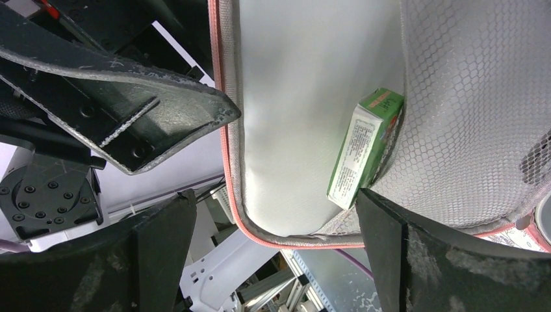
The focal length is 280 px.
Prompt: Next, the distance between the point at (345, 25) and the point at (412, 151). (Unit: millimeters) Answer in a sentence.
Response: The estimated distance from the point at (412, 151) to the point at (345, 25) is 80mm.

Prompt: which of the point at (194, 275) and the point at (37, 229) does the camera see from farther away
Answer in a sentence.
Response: Of the two, the point at (194, 275) and the point at (37, 229), the farther is the point at (194, 275).

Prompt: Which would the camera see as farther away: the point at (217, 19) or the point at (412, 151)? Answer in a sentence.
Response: Between the point at (217, 19) and the point at (412, 151), the one lying at greater depth is the point at (412, 151).

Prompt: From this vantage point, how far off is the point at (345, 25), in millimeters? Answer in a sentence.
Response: Measured from the camera, the point at (345, 25) is 126mm away.

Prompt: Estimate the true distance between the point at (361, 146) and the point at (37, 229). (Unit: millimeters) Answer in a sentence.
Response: The point at (37, 229) lies at a distance from the point at (361, 146) of about 255mm.

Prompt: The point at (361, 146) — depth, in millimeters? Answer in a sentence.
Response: The image puts the point at (361, 146) at a depth of 135mm.

